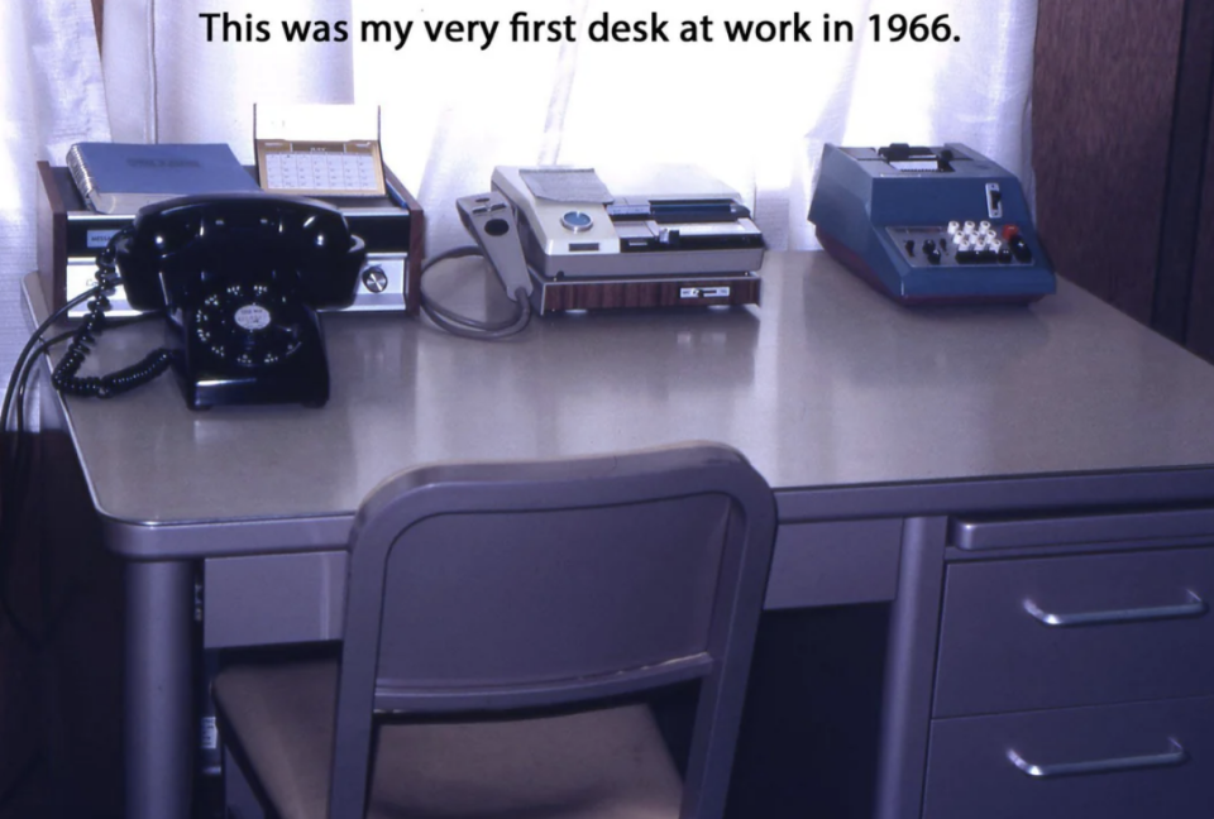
If you measured straight from the blue book near (151, 173) to the blue adding machine near (928, 224) with a ruler, what would you get?
Answer:
0.80 metres.
check: width of the black rotary telephone < 0.12 metres?
Answer:
No.
distance camera the blue book
Answer:
2.24 metres.
